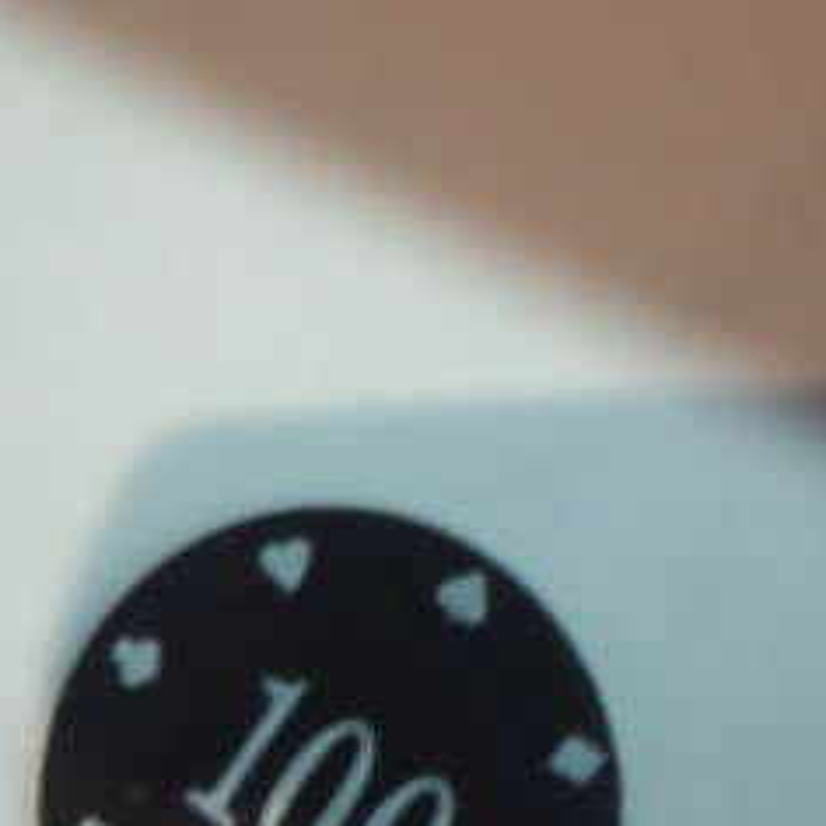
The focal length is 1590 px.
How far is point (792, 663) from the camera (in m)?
0.10
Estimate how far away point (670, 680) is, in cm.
10.1
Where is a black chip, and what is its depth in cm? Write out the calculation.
Position in the image: (327, 806)
Edge pixels: (40, 812), (617, 812)
Span in pixels = 617 - 40 = 577 px
Physical span ≈ 3.9 cm
Depth = focal length × physical span / span in pixels = 1590 × 3.9 / 577 = 10.7 cm
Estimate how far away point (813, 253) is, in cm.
10.4
